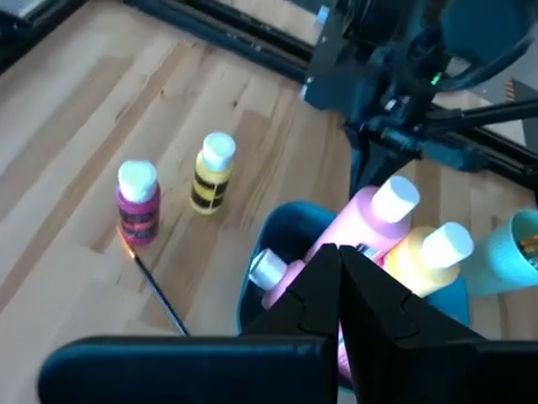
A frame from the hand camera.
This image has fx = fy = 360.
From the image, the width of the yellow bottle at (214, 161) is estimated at 3.1 centimeters.
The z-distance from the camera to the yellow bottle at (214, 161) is 31.1 centimeters.
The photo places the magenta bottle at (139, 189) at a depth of 27.1 centimeters.
